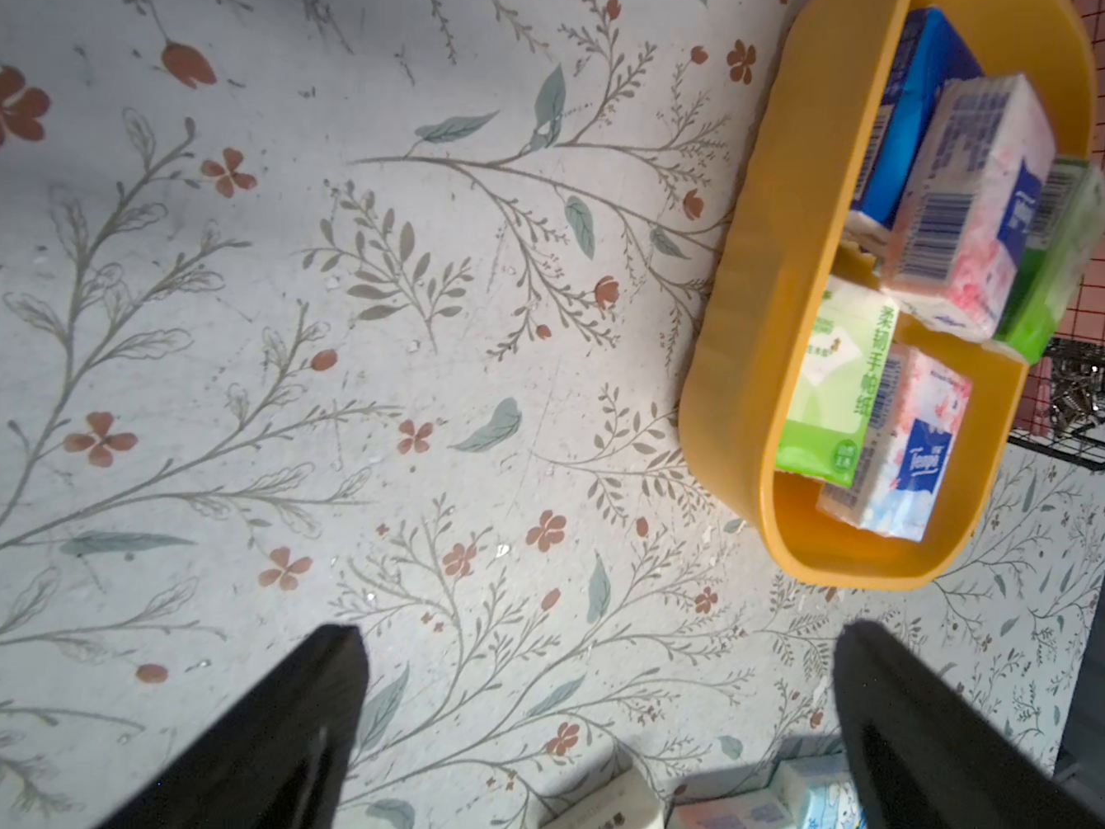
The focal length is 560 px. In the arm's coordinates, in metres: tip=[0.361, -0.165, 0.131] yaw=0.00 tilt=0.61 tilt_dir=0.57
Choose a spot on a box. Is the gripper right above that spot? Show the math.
Box: pixel (758, 289)
Going straight down, the gripper lands at: (422, 447)
Gap right in the image ≈ 0.114 m
Gap up in the image ≈ 0.049 m
Image right, in the arm's axes = (cos(yaw), sin(yaw)) = (cos(0.00), sin(0.00)) = (1.000, 0.000)
Image up, in the arm's axes = (-sin(yaw), cos(yaw)) = (0.000, 1.000)
Move = gap right × image right + gap up × image up = 0.114 × (1.000, 0.000) + 0.049 × (0.000, 1.000) = (0.114, 0.049) m
Goal = tip + move = (0.361, -0.165) + (0.114, 0.049) = (0.475, -0.116) m
Length of the move = √(0.114² + 0.049²) = 0.124 m
Lined up (within 0.02 m)? 0.124 ≥ 0.02, so no
